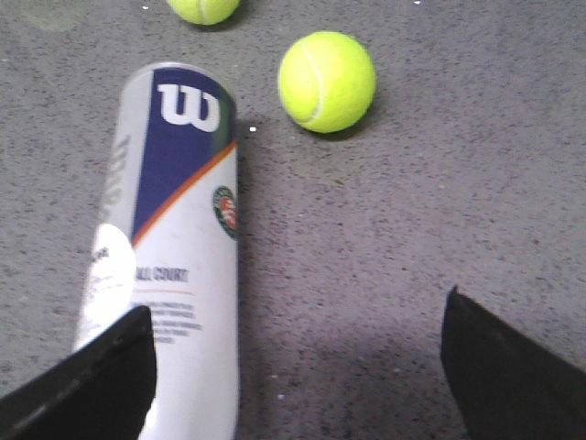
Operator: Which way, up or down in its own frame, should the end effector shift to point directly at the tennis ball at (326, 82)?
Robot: up
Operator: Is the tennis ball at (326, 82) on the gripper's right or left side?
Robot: right
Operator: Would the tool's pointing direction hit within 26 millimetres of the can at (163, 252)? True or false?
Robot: false
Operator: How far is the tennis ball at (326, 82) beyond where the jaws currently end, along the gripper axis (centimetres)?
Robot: roughly 19.1 centimetres
